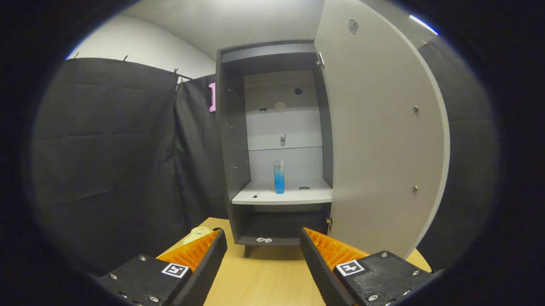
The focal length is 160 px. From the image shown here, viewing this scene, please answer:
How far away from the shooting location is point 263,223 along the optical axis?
0.614 metres

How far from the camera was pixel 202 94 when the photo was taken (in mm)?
1162

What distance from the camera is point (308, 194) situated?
494mm

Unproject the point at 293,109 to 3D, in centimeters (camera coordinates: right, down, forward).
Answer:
(10.0, -24.3, 72.7)

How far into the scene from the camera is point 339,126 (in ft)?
1.300

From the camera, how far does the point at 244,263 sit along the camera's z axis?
1.551ft

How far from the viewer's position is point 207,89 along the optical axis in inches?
46.10

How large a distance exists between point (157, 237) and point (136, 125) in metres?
0.942

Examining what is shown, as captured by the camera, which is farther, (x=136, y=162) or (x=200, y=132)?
(x=200, y=132)

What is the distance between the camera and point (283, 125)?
0.739 meters

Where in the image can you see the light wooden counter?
(266, 283)

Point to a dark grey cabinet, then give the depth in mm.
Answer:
(232,142), 564 mm

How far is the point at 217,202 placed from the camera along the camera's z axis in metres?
1.111

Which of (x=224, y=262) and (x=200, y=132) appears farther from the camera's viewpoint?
(x=200, y=132)

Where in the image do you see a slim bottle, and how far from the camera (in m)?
[279,176], 0.556 m

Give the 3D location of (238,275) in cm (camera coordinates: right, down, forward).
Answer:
(-12.1, 52.0, 39.7)

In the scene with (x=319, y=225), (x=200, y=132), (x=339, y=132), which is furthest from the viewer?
(x=200, y=132)

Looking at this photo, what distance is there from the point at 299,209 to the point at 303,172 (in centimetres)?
21.2

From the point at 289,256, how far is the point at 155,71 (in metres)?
1.626

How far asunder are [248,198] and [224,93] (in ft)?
1.421
